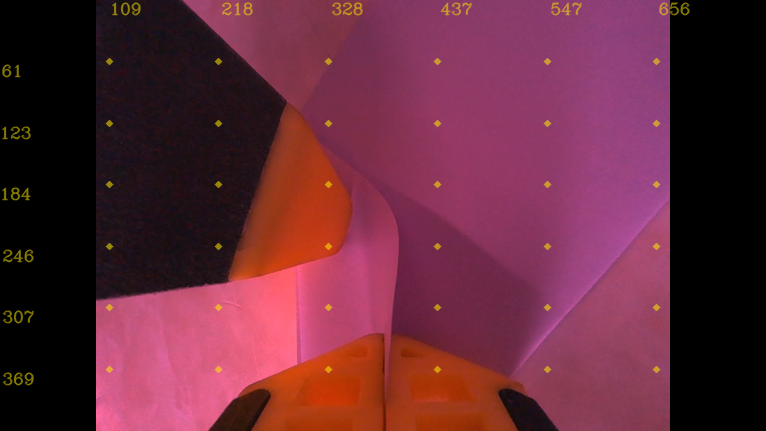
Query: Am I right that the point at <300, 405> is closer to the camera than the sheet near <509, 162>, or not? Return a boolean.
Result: True
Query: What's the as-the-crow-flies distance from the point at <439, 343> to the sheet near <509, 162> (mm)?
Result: They're about 49 mm apart.
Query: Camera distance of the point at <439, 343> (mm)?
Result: That's 90 mm.
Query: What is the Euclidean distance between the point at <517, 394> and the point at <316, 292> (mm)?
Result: roughly 64 mm
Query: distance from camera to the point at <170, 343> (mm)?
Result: The camera is 137 mm from the point at <170, 343>.
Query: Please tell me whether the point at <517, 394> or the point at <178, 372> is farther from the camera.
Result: The point at <178, 372> is the more distant one.
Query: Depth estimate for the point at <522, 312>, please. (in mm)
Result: Roughly 82 mm.
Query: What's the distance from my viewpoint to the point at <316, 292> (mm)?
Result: 108 mm, roughly.
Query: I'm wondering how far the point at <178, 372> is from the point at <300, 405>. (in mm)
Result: It comes to 100 mm.
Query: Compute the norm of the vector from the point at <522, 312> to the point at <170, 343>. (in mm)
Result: roughly 131 mm
